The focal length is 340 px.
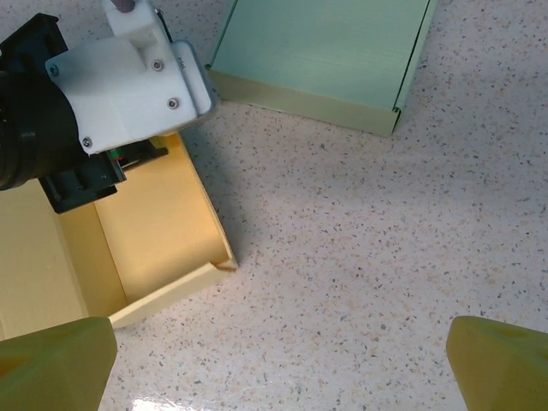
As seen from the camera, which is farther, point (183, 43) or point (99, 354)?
point (183, 43)

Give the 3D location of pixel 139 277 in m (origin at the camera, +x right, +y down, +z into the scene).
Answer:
(-0.114, 0.058, 0.282)

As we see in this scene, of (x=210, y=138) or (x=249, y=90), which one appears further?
(x=210, y=138)

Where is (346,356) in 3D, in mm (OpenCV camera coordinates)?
(52, 107, 242)

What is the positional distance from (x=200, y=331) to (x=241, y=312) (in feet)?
0.120

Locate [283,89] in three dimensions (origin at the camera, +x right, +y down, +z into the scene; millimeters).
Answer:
(6, -87, 244)

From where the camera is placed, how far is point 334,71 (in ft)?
0.769

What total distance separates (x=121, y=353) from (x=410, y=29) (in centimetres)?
33.2

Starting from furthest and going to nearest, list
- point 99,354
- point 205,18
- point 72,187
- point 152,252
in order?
point 205,18 → point 152,252 → point 72,187 → point 99,354

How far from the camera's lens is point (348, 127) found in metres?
0.266

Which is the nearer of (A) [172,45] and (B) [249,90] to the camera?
(A) [172,45]

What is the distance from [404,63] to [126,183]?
0.245m

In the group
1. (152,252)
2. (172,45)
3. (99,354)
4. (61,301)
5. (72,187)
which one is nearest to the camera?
(99,354)

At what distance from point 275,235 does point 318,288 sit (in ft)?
0.173

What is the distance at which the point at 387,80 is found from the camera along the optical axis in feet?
0.739

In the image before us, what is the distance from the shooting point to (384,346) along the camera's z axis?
23.8 centimetres

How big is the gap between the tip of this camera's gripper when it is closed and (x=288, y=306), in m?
0.168

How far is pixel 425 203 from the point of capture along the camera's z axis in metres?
0.248

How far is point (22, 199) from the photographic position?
0.836ft

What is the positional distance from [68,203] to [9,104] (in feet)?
0.228

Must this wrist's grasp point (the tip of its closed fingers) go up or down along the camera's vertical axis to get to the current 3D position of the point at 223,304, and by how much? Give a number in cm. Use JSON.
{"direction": "down", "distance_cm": 4.1}

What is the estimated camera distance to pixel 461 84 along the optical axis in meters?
0.257

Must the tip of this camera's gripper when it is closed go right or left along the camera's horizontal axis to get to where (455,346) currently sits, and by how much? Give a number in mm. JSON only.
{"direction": "right", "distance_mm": 47}

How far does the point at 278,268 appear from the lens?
262 mm

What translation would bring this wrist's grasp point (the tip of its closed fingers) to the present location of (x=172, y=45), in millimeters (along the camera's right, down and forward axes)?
(-53, -117, 76)

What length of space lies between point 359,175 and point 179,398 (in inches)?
8.82

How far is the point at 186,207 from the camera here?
28.5cm
